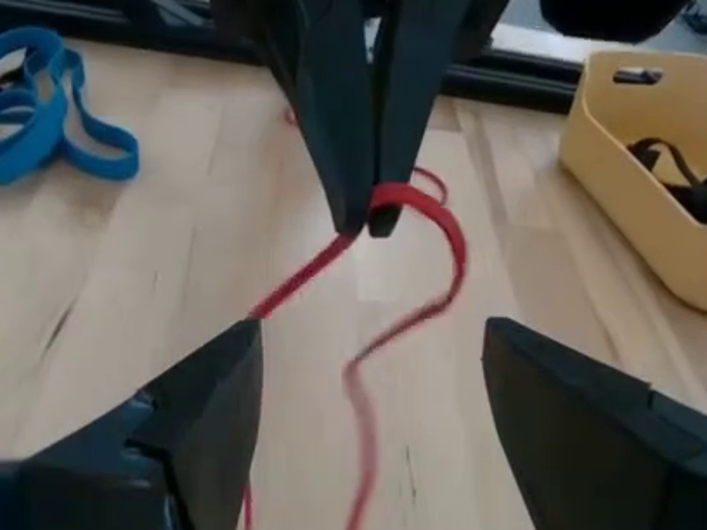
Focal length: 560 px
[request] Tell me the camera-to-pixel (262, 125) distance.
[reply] ~41.0 centimeters.
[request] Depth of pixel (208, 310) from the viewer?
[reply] ~28.2 centimeters.
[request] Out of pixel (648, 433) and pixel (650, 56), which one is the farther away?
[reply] Pixel (650, 56).
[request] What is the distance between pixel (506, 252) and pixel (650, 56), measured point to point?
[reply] ~21.8 centimeters.
